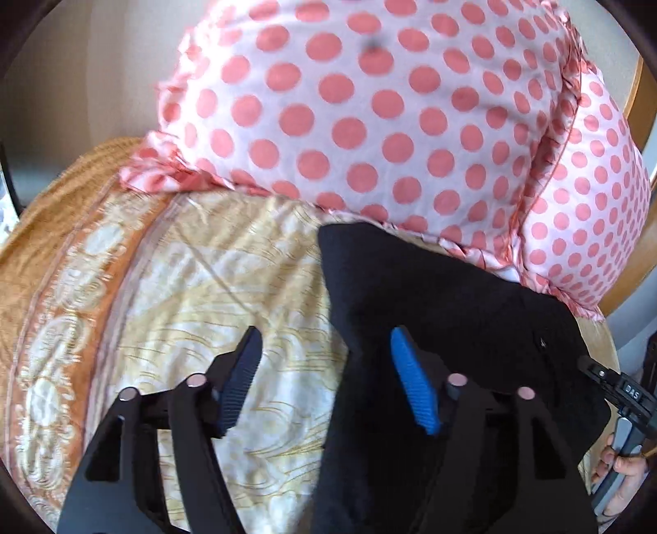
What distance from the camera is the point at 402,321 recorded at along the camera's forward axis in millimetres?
147

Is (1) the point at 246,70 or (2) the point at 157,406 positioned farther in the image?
(1) the point at 246,70

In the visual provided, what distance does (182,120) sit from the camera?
212mm

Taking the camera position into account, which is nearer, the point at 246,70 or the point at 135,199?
the point at 246,70

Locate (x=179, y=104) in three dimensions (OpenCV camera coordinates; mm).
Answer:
(-179, -198, 217)

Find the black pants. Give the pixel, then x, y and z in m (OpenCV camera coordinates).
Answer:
[430, 296], at (0.072, 0.020, 0.166)

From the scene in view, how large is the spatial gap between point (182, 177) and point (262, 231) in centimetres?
11.6

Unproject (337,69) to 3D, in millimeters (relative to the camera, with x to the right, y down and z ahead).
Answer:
(8, -167, 164)

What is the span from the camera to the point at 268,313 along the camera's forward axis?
0.544ft

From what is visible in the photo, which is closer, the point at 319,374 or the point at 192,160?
the point at 319,374

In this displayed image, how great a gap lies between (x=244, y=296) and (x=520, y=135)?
1.077 feet

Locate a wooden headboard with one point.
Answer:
(644, 136)

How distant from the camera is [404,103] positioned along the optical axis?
181 millimetres

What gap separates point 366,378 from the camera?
116mm

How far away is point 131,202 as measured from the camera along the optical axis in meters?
0.190

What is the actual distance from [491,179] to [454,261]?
0.390 feet

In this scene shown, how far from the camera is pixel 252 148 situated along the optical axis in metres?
0.205

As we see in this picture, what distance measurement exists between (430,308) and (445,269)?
4.1 centimetres

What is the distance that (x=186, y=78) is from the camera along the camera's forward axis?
0.193 m
